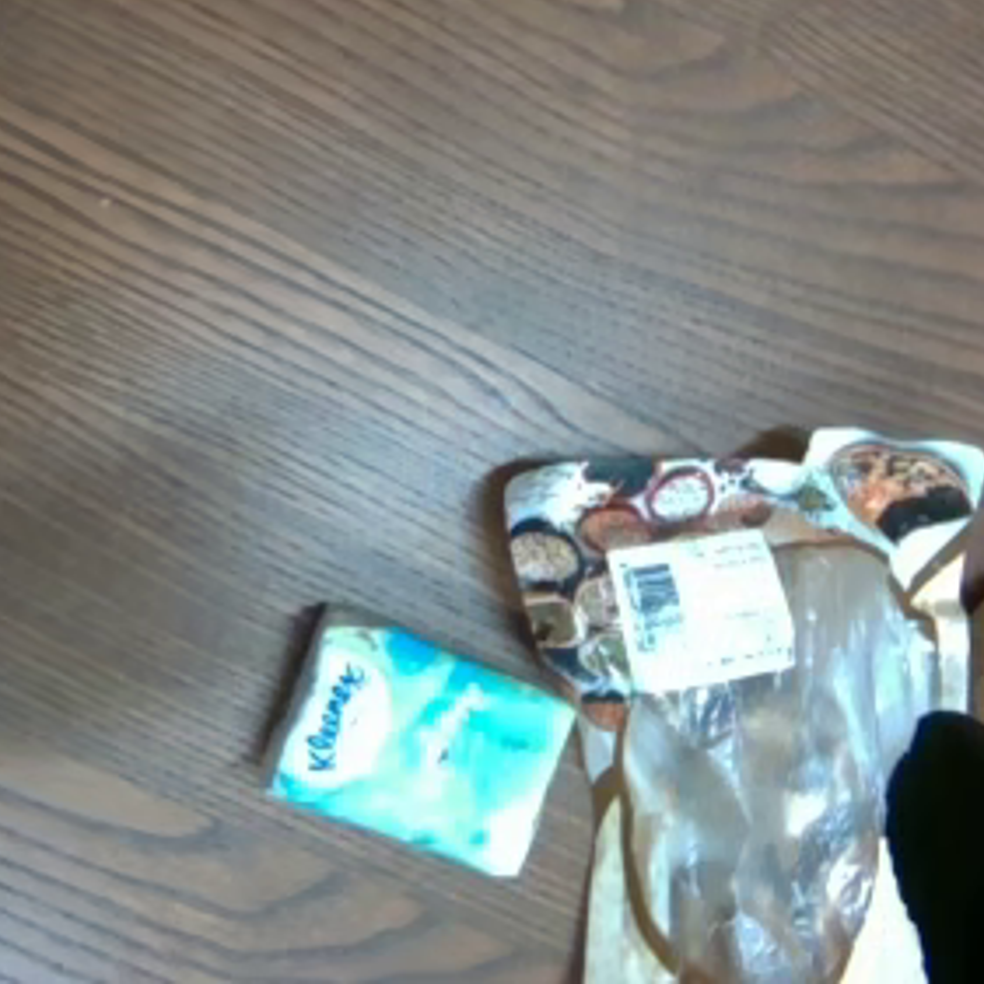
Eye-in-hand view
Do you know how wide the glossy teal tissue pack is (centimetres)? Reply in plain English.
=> The glossy teal tissue pack is roughly 5.2 centimeters across.
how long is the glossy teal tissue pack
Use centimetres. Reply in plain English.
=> The real-world length of the glossy teal tissue pack comes to approximately 7.5 centimeters.
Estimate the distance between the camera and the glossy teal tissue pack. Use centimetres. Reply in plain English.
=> The camera is separated from the glossy teal tissue pack by 30.9 centimeters.
